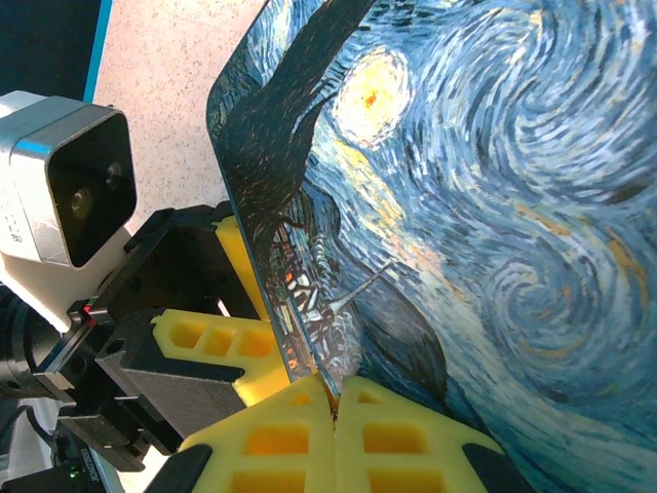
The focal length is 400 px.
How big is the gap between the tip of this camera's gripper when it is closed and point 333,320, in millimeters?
20

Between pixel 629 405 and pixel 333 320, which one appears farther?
pixel 333 320

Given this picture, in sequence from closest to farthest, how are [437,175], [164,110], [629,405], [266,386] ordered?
[629,405] → [437,175] → [266,386] → [164,110]

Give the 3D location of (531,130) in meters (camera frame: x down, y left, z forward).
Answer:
(-0.022, -0.037, 0.074)

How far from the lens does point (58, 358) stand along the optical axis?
13.4cm

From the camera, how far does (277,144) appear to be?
126 millimetres

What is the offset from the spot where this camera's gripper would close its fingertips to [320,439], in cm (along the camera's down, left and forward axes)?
(-0.4, 0.3, -2.7)

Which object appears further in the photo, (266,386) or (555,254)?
(266,386)

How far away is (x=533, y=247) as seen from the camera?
72 mm

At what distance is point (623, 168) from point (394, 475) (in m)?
0.06

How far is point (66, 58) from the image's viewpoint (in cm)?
52.0

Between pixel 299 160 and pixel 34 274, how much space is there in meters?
0.10

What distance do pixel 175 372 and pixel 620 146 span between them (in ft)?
0.39

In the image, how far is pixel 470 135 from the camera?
0.08 m

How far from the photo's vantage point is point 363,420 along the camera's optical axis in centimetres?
7.1

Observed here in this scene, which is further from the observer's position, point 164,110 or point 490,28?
point 164,110

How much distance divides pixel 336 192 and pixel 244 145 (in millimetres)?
47

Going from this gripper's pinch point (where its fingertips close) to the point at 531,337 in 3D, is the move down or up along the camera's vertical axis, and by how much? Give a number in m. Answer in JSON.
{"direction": "up", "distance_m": 0.019}

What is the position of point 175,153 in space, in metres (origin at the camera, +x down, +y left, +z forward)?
(-0.080, 0.127, 0.328)

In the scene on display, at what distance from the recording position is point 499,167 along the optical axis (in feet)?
0.26

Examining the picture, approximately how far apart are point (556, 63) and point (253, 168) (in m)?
0.09

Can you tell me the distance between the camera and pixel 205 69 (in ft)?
1.00

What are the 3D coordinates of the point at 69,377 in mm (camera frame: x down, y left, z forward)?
(42, 86, 132)

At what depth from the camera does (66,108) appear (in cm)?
12.4

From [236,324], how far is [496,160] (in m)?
0.10

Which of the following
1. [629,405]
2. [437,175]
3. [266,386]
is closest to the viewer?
[629,405]

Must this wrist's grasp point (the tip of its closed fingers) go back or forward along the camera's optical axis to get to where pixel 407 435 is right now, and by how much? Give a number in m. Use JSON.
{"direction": "back", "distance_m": 0.021}
